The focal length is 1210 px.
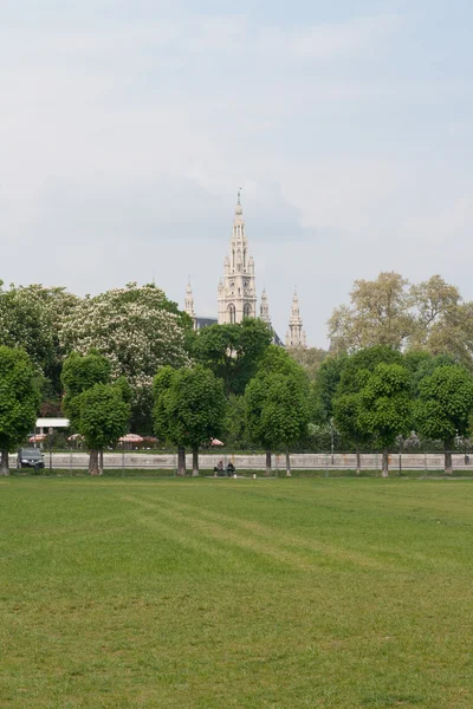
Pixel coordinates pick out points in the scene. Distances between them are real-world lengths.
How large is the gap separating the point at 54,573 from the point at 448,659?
36.2 ft

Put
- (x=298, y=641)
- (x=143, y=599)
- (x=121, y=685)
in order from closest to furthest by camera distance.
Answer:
(x=121, y=685)
(x=298, y=641)
(x=143, y=599)

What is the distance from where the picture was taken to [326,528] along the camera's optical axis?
118 feet

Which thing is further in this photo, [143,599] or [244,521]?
[244,521]

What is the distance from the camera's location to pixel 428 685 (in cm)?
1504

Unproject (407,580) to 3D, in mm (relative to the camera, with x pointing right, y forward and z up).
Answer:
(3448, 24391, -4570)

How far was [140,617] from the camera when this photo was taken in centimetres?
2003

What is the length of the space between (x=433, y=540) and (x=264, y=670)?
17.1 meters

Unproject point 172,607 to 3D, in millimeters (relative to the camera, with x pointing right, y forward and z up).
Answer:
(-1122, 21047, -4417)

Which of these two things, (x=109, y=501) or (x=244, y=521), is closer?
(x=244, y=521)

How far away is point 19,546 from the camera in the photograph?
30.5 m

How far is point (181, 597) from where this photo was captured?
22.3m

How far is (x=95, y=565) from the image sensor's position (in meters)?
26.7

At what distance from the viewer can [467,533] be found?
34.7 metres

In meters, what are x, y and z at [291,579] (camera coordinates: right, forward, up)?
(1.12, 24.72, -4.61)

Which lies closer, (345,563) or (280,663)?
(280,663)

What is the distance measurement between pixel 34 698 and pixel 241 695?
2492 mm

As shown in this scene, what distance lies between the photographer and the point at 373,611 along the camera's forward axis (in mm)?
20578

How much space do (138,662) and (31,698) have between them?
7.46 ft

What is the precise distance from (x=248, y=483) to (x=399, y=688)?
5364 centimetres

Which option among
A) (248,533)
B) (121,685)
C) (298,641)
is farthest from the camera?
(248,533)

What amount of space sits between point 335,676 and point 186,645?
2878mm

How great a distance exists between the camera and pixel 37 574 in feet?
82.1
